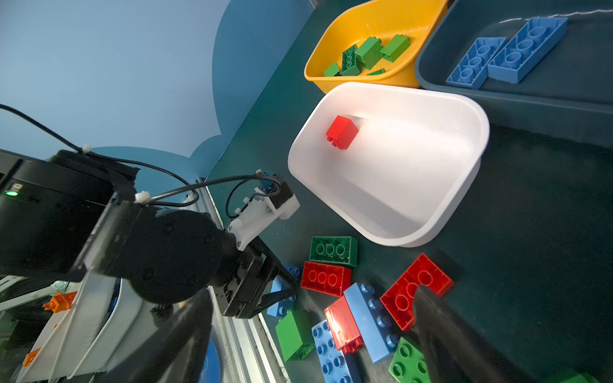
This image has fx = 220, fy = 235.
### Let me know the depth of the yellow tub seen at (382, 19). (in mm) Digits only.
404

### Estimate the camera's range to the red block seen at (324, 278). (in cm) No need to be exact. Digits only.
28

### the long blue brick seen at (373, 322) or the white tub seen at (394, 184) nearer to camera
long blue brick

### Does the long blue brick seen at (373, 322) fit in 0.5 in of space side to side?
Nope.

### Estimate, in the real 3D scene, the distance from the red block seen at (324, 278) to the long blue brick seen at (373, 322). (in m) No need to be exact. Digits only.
0.08

